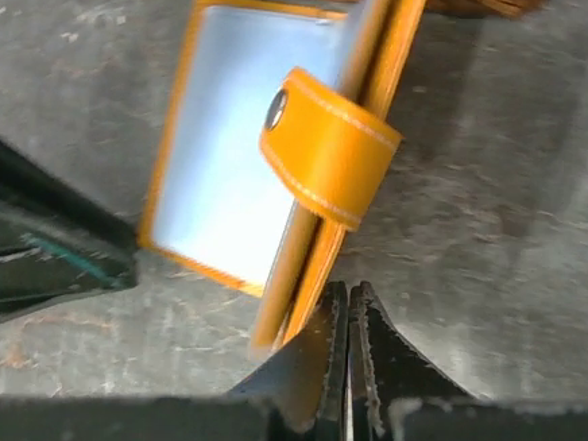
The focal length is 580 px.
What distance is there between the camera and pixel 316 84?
116 millimetres

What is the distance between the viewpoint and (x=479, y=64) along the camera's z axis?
0.176m

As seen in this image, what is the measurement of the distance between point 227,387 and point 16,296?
0.264 feet

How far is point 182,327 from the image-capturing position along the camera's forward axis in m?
0.233

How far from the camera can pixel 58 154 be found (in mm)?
281

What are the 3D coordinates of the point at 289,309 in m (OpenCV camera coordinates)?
(-0.001, 0.020, 0.132)

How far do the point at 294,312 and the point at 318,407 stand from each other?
2.24 inches

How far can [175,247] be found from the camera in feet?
0.746

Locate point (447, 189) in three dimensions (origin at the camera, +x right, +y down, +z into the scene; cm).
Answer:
(4.8, -1.0, 17.8)

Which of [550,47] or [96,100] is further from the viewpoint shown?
[96,100]

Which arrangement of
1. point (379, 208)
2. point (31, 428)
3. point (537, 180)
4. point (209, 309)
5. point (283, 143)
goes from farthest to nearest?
point (209, 309), point (379, 208), point (537, 180), point (283, 143), point (31, 428)

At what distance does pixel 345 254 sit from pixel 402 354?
0.337ft

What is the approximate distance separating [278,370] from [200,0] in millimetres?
186

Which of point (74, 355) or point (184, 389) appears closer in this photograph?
point (184, 389)

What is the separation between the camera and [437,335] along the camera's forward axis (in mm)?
177

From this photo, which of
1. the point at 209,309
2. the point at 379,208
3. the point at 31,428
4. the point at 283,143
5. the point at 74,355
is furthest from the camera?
the point at 74,355

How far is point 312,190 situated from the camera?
11.3 cm

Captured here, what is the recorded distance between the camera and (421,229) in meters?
0.182

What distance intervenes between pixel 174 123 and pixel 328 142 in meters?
0.137

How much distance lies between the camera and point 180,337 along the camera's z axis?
0.766ft

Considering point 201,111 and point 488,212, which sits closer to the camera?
point 488,212

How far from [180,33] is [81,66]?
59 mm

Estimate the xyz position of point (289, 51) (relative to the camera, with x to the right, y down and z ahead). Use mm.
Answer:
(-1, -60, 208)
